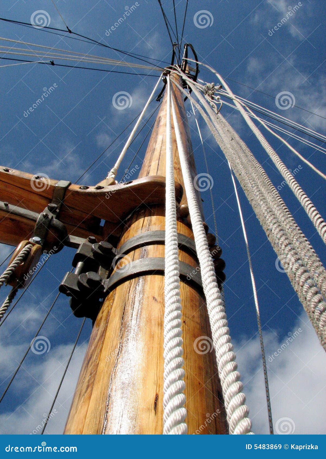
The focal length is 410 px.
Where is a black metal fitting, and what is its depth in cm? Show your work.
Location: (88, 277)
Edges: (78, 316), (95, 239)
Size in the image = √((95 − 78)² + (316 − 239)²) = 79 px
Actual size ≈ 23.2 cm
Depth = focal length × actual size ÷ size in the image = 410 × 23.2 ÷ 79 = 120.4 cm
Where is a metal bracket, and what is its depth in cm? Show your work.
Location: (152, 270)
Edges: (104, 281), (200, 270)
Size in the image = √((200 − 104)² + (281 − 270)²) = 97 px
Actual size ≈ 25.9 cm
Depth = focal length × actual size ÷ size in the image = 410 × 25.9 ÷ 97 = 109.5 cm
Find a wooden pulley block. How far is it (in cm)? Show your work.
Location: (25, 266)
Edges: (16, 287), (33, 242)
Size in the image = √((33 − 16)² + (287 − 242)²) = 48 px
Actual size ≈ 14.4 cm
Depth = focal length × actual size ÷ size in the image = 410 × 14.4 ÷ 48 = 123.0 cm
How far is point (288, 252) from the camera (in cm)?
92.1
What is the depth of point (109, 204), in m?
1.436
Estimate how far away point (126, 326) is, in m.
0.980
